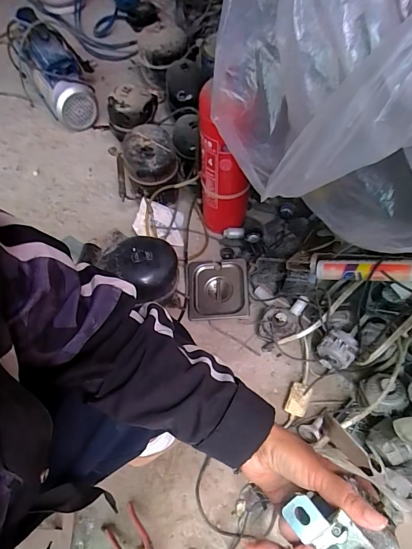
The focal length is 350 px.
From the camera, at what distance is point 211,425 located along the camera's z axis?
11.96 inches

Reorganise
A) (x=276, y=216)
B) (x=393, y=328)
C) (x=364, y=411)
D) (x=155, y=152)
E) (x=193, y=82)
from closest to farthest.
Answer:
(x=364, y=411), (x=393, y=328), (x=155, y=152), (x=276, y=216), (x=193, y=82)

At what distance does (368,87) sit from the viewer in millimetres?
399

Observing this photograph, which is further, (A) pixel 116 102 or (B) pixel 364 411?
(A) pixel 116 102

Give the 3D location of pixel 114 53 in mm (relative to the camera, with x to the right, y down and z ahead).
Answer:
(-327, -751, 1416)

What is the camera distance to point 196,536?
62.8cm

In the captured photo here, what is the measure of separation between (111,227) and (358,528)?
966 mm

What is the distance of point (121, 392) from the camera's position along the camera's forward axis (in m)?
0.313

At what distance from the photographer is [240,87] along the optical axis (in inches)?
25.50

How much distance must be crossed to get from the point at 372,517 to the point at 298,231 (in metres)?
0.838

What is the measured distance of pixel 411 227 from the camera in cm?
45.1

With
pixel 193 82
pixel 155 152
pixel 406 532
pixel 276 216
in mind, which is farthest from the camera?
pixel 193 82

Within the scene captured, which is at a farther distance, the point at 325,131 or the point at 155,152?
the point at 155,152

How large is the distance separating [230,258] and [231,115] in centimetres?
39.1

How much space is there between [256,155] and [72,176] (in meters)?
0.720

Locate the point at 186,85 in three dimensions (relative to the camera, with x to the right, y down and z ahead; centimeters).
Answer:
(-6.2, -56.2, 122.6)

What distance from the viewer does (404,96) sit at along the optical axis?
37.6 cm

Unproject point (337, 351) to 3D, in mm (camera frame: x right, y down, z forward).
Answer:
(290, 177, 761)

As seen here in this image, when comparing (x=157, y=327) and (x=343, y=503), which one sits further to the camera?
(x=157, y=327)

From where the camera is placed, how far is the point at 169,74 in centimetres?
124.5

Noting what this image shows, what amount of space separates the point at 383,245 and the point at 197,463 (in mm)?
569

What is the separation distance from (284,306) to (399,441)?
1.286ft

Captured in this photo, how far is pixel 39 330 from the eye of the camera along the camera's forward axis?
0.863 feet
